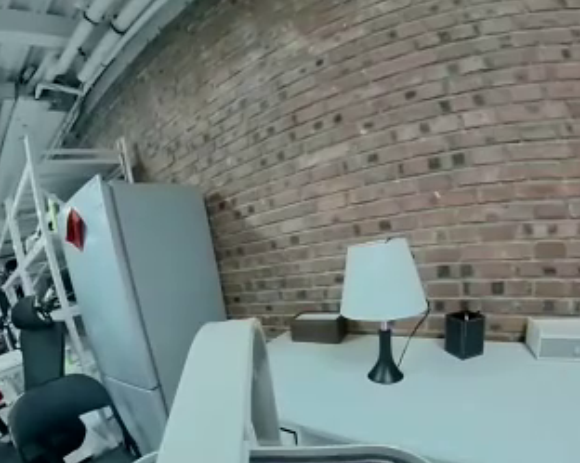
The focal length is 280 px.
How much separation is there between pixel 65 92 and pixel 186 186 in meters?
1.34

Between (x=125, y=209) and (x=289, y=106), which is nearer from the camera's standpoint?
(x=125, y=209)

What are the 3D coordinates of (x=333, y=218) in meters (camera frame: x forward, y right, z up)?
(1.141, 0.167, 0.051)

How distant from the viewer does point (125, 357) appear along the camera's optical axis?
89.8 centimetres

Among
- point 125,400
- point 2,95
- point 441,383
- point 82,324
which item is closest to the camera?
point 441,383

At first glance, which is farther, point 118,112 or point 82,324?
point 118,112

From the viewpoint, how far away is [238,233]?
1.34m

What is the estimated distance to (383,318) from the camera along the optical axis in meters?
0.63

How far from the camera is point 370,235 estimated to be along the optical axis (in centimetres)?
107.9

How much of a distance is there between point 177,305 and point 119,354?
327 mm

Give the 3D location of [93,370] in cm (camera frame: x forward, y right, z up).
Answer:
(108.3, -100.9, -69.0)

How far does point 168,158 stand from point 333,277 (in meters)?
1.10

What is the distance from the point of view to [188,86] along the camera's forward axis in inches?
56.02

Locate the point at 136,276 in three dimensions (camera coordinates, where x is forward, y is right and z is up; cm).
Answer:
(91.4, -55.3, -14.0)

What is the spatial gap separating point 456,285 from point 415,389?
1.448ft

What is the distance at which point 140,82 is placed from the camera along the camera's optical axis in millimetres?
1592

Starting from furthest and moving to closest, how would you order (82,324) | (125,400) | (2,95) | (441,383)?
(2,95) > (82,324) > (125,400) > (441,383)

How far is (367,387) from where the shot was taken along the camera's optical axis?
680 mm

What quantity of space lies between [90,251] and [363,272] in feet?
3.22

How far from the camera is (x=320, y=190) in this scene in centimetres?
116.0

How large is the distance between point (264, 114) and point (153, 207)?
613 mm

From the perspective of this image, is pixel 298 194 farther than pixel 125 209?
Yes

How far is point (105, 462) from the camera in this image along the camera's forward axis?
0.68 metres
